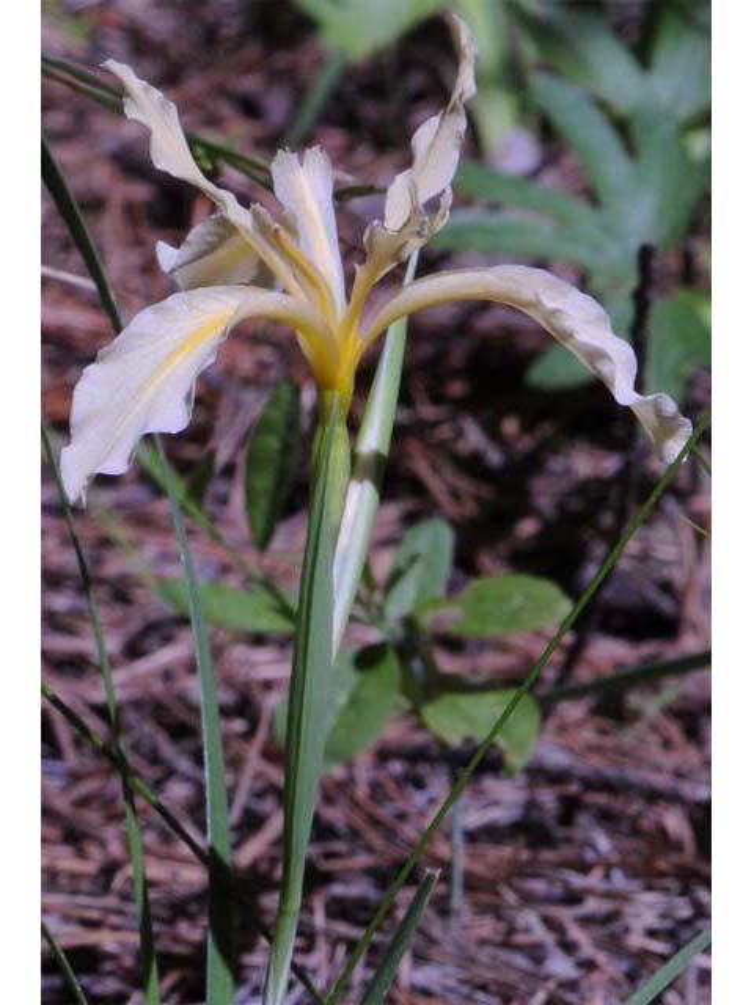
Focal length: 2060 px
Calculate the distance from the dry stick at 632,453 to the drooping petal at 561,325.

~0.138 m

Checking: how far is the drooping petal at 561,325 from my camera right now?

~0.271 m

